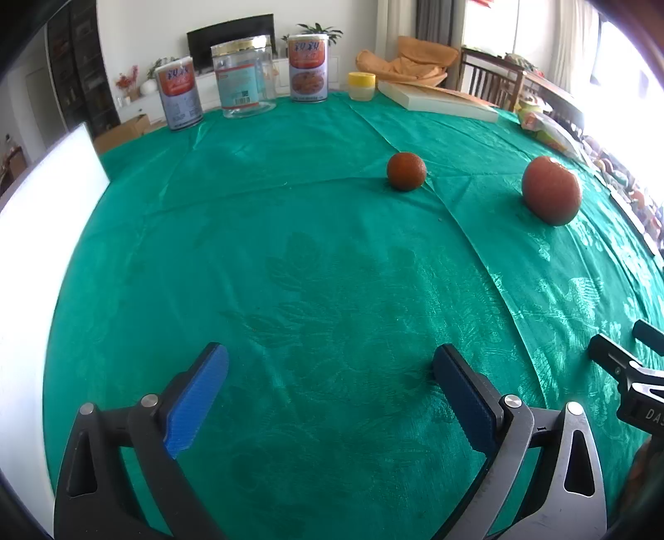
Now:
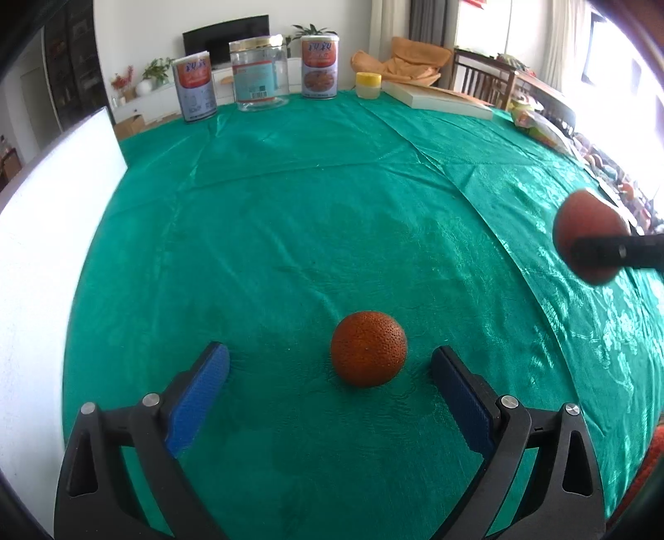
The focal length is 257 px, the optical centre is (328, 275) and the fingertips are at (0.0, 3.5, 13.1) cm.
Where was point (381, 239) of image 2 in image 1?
[340, 278]
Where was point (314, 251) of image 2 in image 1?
[261, 294]
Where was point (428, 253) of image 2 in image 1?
[396, 297]
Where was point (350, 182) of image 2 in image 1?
[317, 204]
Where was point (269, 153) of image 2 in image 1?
[239, 169]
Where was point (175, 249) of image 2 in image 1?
[133, 283]
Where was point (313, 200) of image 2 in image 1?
[271, 228]
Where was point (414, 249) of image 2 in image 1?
[378, 293]
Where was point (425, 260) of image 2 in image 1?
[389, 307]
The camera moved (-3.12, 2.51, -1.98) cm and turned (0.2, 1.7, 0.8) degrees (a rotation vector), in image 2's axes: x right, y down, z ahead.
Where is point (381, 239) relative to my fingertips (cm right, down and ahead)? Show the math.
Match in image 1: (340, 278)
Lens distortion: small
With the camera's turn undone = (340, 278) rotated by (-0.2, -1.7, -0.8) degrees = (332, 279)
Shift in x = 332 - 381 = -49 px
Pixels from centre = 332 - 328 = 4 px
Depth = (focal length · move right - pixels from centre · move ahead) / shift = (257 · (-3.12) - 4 · (-1.98)) / (-49) = (-801.84 - (-7.92)) / (-49) = -793.92 / (-49) = 16.2 cm
Right of the camera = (x - centre x) · depth / focal length = (381 - 328) · 16.2 / 257 = 3.3 cm
Down from the camera = (y - centre y) · depth / focal length = (239 - 275) · 16.2 / 257 = -2.3 cm
From the fingertips = (right, down, depth) - fingertips = (3.3, -2.3, 16.2) - (0.0, 3.5, 13.1) = (3.3, -5.8, 3.1) cm
Between the fingers? no
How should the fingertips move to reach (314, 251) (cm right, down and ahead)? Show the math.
Match in image 1: (261, 294)
Lens distortion: small
With the camera's turn undone = (261, 294) rotated by (-0.2, -1.7, -0.8) degrees = (253, 296)
Shift in x = 253 - 314 = -61 px
Pixels from centre = 253 - 328 = -75 px
Depth = (focal length · move right - pixels from centre · move ahead) / shift = (257 · (-3.12) - (-75) · (-1.98)) / (-61) = (-801.84 - 148.5) / (-61) = -950.34 / (-61) = 15.6 cm
Right of the camera = (x - centre x) · depth / focal length = (314 - 328) · 15.6 / 257 = -0.8 cm
Down from the camera = (y - centre y) · depth / focal length = (251 - 275) · 15.6 / 257 = -1.5 cm
From the fingertips = (right, down, depth) - fingertips = (-0.8, -1.5, 15.6) - (0.0, 3.5, 13.1) = (-0.8, -5.0, 2.5) cm
Between the fingers? no
